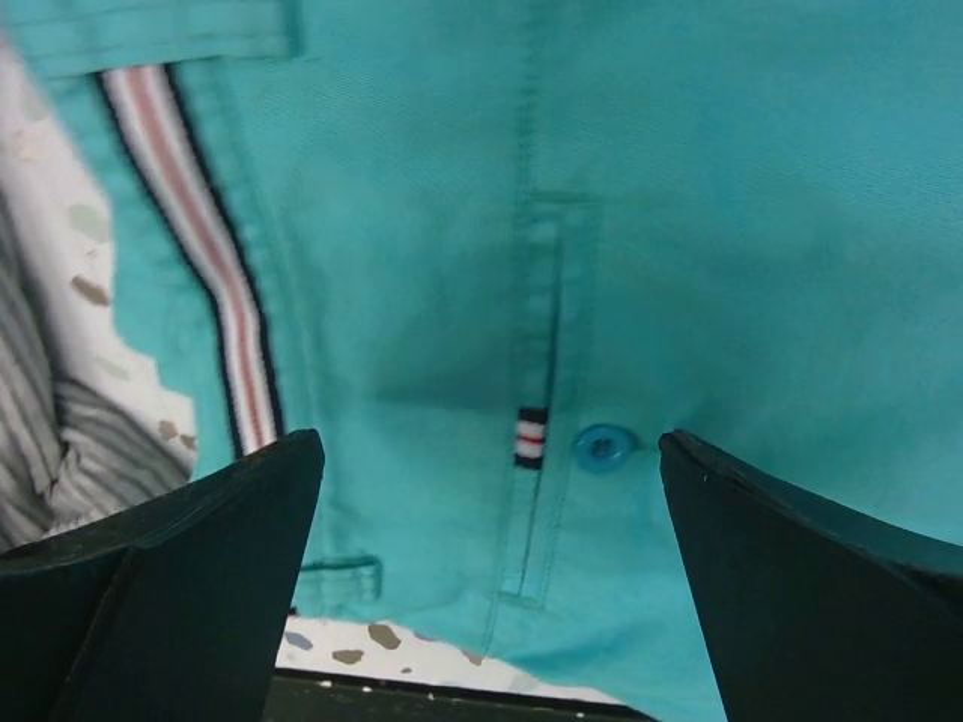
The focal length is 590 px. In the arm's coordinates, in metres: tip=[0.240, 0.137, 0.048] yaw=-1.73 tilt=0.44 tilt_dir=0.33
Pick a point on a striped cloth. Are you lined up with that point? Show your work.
Striped cloth: at (78, 462)
Spot straight below the gripper: (493, 427)
Error right in the image ≈ -0.160 m
Error up in the image ≈ -0.046 m
Image right, in the arm's axes = (cos(yaw), sin(yaw)) = (cos(-1.73), sin(-1.73)) = (-0.159, -0.987)
Image up, in the arm's axes = (-sin(yaw), cos(yaw)) = (0.987, -0.159)
Move = error right × image right + error up × image up = -0.160 × (-0.159, -0.987) + (-0.046) × (0.987, -0.159) = (-0.020, 0.165) m
Target = tip + move = (0.240, 0.137) + (-0.020, 0.165) = (0.220, 0.302) m
Distance to move = √((-0.020)² + 0.165²) = 0.166 m
Lined up (within 0.02 m)? 0.166 ≥ 0.02, so no
